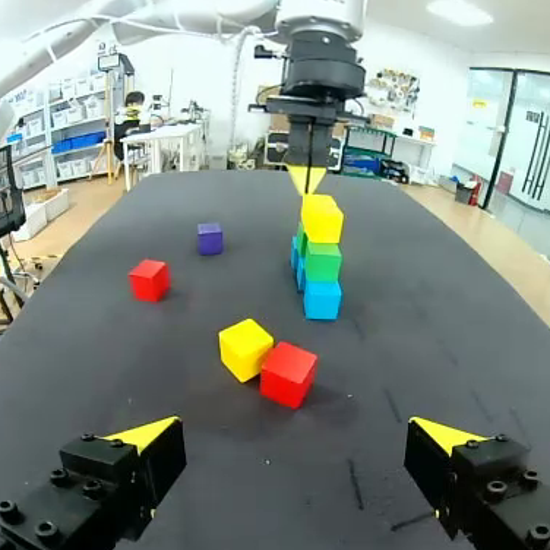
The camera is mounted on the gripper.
Query: Scanning this photo from bottom to top, which do you reach first, the red cube seen at (288, 369) or the purple cube seen at (211, 230)? Return JSON.
Result: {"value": "the red cube"}
Query: Suppose both were swapped for identical balls at the same spots. Which ball would appear larger, the purple cube seen at (211, 230) or the yellow cube seen at (246, 343)? Return JSON.
Result: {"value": "the yellow cube"}
Query: With one ping from a sonar on the camera, would it pick up the echo off the yellow cube seen at (246, 343) after the one off the purple cube seen at (211, 230)? Return JSON.
Result: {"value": "no"}
Query: If the arm swaps the places of the purple cube seen at (211, 230) and the green cube seen at (324, 258), which way does the purple cube seen at (211, 230) travel in the image, left or right? Return JSON.
Result: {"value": "right"}
